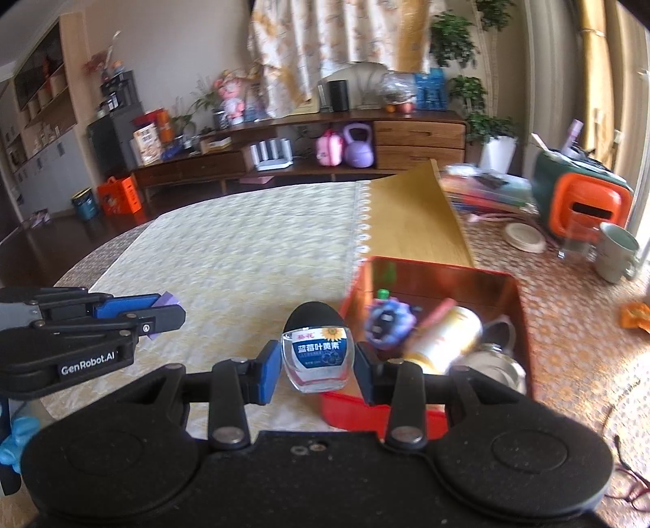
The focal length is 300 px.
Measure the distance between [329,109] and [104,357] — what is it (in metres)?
1.979

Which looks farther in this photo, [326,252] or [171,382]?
[326,252]

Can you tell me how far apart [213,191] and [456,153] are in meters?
1.670

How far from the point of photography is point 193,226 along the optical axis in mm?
621

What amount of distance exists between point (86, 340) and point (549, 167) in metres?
0.624

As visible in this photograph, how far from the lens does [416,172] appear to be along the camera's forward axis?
1.982ft

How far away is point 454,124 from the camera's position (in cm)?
133.6

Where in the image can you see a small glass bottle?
(318,358)

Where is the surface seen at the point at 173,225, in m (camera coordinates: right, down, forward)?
(-0.342, -0.122, 0.645)

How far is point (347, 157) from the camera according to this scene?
166.2 cm

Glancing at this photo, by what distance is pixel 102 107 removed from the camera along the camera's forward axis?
1.897 metres

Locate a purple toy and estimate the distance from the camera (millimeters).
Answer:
(388, 325), 273 millimeters

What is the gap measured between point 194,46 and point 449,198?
223.6 cm

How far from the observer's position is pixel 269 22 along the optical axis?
1.353 m

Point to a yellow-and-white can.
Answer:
[445,339]

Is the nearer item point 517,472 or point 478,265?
point 517,472

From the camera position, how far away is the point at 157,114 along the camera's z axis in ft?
6.452

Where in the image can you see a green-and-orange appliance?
(581, 195)

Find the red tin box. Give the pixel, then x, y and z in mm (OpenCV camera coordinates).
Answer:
[521,326], at (194, 47, 242)

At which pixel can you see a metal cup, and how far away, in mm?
(494,362), 209 mm

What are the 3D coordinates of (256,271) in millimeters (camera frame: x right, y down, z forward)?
(-97, -9, 456)

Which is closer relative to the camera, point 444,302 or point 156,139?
point 444,302

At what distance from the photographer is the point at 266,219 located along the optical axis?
0.588 m
